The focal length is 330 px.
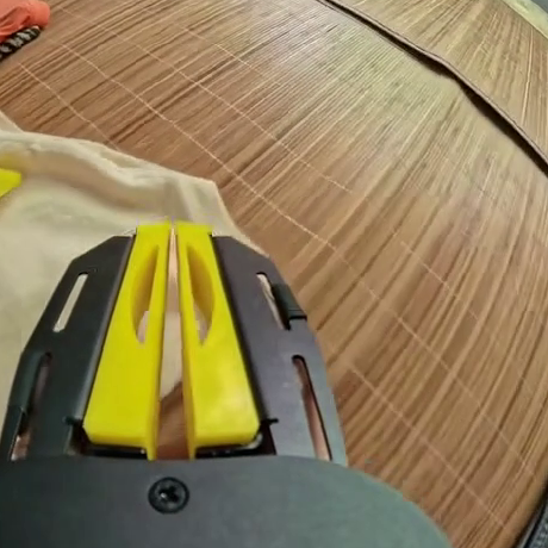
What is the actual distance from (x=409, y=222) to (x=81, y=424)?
285 mm

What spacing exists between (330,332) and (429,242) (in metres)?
0.12

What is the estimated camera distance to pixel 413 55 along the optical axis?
36.9 centimetres

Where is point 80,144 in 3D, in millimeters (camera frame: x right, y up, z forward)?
(-145, 100, 210)

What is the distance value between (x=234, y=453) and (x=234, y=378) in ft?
0.05

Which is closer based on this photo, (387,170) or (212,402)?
(212,402)

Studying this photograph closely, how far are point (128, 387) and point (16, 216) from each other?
8.56 inches

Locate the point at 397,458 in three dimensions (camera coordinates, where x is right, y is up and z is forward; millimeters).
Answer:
(98, -133, 224)

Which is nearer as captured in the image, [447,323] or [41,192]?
[41,192]

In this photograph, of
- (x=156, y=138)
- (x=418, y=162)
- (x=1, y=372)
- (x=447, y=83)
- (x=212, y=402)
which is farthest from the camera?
(x=447, y=83)

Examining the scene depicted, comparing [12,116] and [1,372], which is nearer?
[1,372]

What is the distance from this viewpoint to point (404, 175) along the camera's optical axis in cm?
29.7

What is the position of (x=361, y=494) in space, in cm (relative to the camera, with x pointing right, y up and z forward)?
(1.8, -3.9, 5.3)

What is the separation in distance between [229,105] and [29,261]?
0.727ft

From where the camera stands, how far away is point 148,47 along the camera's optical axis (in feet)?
0.94

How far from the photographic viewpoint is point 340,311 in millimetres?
245

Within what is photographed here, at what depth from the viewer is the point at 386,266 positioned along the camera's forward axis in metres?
0.27

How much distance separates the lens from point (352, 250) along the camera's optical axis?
0.26 metres

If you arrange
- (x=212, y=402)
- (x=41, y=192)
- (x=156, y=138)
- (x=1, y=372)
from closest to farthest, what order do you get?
(x=212, y=402) → (x=1, y=372) → (x=41, y=192) → (x=156, y=138)

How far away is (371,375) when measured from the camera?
0.24 m

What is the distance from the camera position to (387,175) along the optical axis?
29.1 cm

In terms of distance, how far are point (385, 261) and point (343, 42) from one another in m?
0.28

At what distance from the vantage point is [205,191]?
8.53 inches
